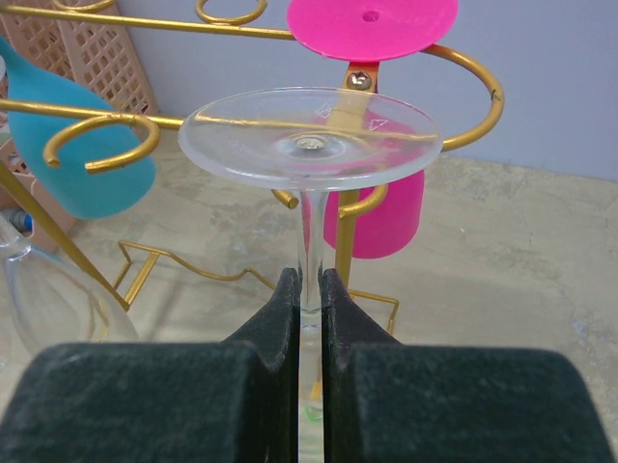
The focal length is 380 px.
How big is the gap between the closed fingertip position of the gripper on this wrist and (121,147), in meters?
0.231

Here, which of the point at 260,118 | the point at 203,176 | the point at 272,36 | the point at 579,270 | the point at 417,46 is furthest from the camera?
the point at 203,176

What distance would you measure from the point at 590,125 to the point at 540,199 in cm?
11.2

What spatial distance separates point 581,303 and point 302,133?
18.61 inches

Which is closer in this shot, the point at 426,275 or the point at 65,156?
the point at 65,156

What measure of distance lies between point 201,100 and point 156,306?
1.187 ft

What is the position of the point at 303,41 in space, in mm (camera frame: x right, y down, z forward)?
(-5, -82, 159)

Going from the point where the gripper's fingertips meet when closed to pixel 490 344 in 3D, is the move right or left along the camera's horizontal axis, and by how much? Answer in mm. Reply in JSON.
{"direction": "right", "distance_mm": 195}

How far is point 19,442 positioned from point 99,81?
624 mm

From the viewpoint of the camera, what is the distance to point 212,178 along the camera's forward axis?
574 mm

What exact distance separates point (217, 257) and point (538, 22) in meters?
0.472

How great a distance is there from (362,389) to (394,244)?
0.249 metres

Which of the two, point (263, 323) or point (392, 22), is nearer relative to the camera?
point (263, 323)

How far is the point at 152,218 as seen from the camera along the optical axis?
531mm

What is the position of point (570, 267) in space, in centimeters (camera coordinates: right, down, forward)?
(32.1, 3.9, 47.2)

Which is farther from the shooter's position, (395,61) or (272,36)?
(395,61)

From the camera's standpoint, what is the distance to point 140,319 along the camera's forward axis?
444 mm

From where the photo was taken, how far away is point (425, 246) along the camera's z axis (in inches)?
19.54

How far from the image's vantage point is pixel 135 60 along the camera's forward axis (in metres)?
0.593

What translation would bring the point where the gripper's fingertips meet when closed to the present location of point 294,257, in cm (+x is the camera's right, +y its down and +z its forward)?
(-2.5, 1.1, 34.0)

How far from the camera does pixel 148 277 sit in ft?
1.568

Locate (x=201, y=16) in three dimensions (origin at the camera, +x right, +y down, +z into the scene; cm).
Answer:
(-5.5, -10.7, 18.2)

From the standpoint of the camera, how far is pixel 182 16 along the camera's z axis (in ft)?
1.728

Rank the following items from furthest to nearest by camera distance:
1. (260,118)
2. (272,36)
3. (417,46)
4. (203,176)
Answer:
(203,176) > (272,36) > (417,46) > (260,118)

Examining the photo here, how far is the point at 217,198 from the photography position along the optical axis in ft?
1.808

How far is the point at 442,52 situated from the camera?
155 mm

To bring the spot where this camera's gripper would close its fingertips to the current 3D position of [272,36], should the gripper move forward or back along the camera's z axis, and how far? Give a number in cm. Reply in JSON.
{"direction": "forward", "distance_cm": 2.4}
